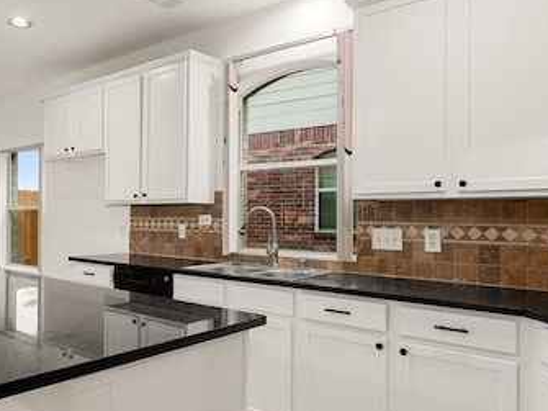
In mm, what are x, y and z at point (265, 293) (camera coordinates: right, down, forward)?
(-60, 486, 2799)

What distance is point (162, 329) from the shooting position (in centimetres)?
145

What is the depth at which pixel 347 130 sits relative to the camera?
318 centimetres

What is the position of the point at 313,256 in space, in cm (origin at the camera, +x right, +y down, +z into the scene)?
(22, 33, 331)

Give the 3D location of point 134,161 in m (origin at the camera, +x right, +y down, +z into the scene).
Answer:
(-1.10, -0.35, 3.87)

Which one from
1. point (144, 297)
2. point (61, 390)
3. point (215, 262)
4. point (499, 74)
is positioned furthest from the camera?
point (215, 262)

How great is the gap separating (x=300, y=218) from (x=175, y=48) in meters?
1.79

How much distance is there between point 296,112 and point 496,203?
138 cm

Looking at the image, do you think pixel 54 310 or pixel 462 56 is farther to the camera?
pixel 462 56

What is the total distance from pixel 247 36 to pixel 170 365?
9.38 ft

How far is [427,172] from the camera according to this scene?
267 centimetres

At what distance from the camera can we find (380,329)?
2459 mm

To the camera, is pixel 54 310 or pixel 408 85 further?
pixel 408 85

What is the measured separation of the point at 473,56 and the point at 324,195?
3.95 feet

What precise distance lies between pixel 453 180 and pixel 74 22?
9.33 ft

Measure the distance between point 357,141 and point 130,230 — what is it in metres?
2.37

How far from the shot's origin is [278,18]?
11.8 feet

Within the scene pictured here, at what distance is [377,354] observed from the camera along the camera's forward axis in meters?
2.46

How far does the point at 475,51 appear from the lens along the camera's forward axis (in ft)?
8.40

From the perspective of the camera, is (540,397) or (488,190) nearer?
(540,397)

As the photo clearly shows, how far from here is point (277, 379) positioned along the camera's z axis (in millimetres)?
2763

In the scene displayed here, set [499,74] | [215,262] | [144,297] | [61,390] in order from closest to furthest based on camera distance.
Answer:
[61,390]
[144,297]
[499,74]
[215,262]

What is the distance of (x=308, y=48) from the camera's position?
11.2ft
